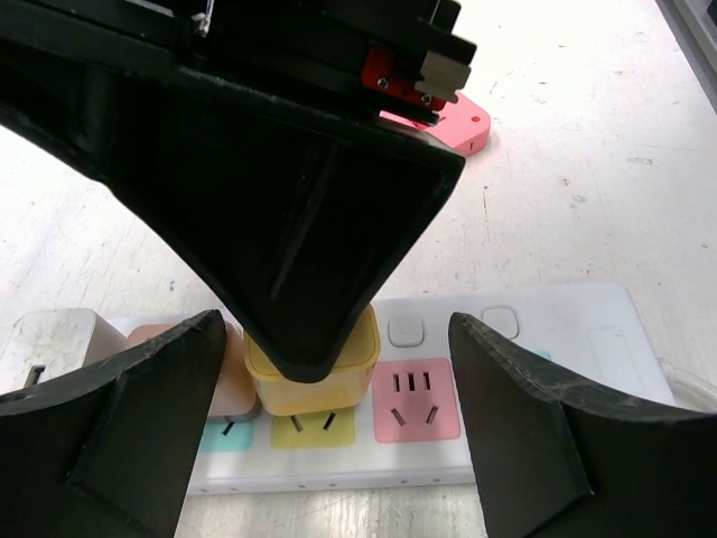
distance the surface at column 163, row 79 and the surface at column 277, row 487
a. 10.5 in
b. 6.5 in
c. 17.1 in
b
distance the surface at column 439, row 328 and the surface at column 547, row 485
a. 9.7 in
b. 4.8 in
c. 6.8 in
b
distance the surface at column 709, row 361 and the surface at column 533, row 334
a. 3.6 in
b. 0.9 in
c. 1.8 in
a
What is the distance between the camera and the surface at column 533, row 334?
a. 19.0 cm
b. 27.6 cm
a
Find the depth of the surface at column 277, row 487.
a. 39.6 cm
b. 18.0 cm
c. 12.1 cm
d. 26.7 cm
b
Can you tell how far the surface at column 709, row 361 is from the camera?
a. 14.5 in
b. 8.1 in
b
